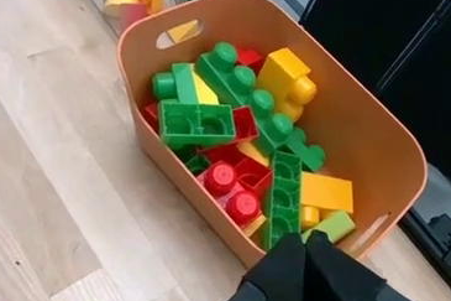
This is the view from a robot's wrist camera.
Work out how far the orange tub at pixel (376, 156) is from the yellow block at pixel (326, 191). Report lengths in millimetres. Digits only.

63

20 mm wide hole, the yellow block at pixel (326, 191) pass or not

no

